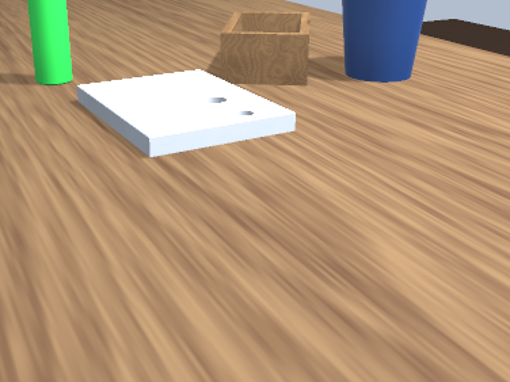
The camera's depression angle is 23 degrees.
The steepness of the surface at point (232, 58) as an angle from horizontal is 90 degrees.
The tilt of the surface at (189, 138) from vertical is 1 degree.
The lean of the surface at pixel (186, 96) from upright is 90 degrees.
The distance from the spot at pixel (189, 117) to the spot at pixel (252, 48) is 0.13 m.
